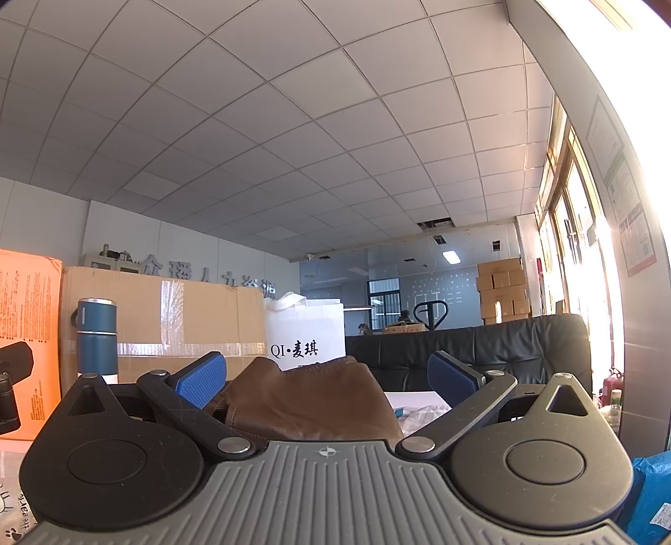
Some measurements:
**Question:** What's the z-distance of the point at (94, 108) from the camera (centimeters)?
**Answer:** 163.0 centimeters

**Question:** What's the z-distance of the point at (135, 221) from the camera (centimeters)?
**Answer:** 352.0 centimeters

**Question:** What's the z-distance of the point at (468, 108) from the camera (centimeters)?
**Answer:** 201.0 centimeters

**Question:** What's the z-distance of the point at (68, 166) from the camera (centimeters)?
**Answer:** 222.6 centimeters

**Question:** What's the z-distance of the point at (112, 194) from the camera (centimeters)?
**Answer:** 296.1 centimeters

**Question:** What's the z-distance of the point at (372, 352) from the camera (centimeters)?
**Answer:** 168.9 centimeters

